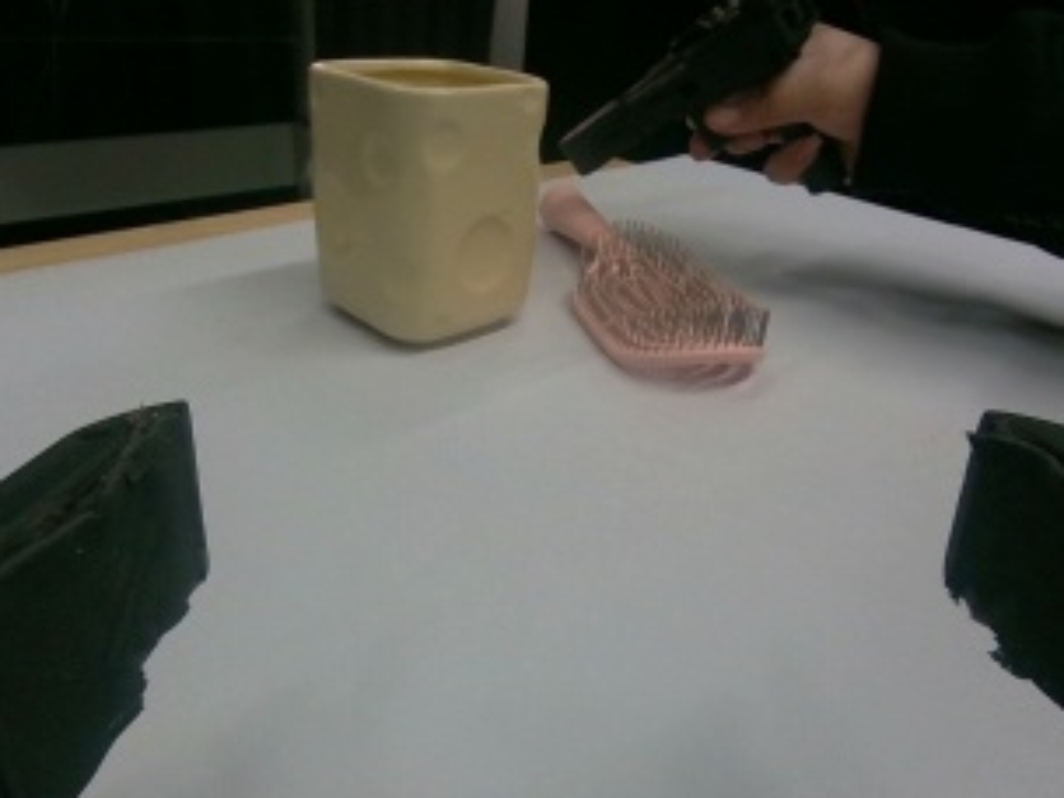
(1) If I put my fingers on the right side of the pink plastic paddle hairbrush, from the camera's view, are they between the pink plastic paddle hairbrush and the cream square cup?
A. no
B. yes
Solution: A
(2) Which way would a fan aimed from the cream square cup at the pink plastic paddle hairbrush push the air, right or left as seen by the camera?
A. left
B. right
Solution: B
